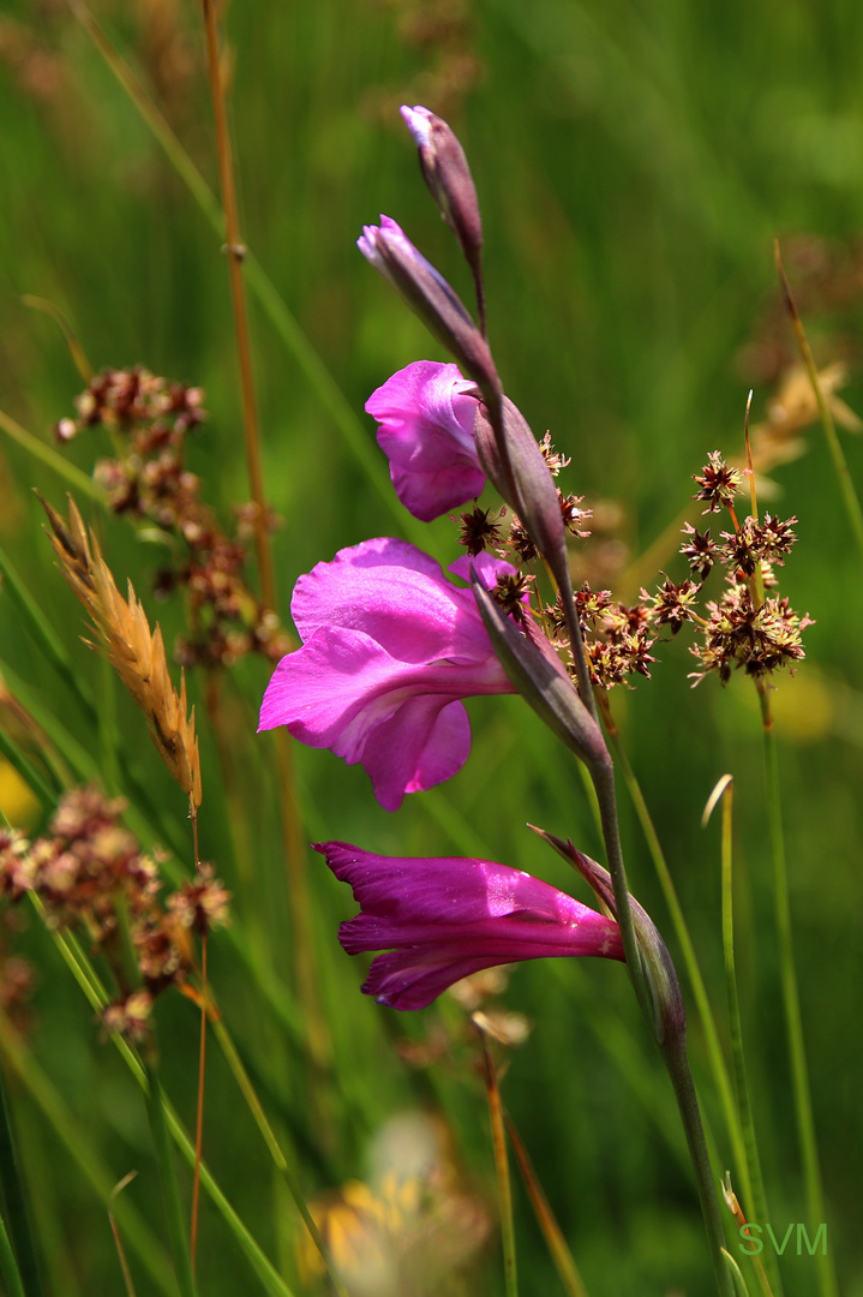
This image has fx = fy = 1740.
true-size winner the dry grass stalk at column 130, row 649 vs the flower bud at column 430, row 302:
the dry grass stalk
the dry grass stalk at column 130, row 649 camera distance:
23.6 cm
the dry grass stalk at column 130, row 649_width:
0.8 cm
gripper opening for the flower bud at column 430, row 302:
0.5 cm
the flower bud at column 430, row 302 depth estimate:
21.1 cm
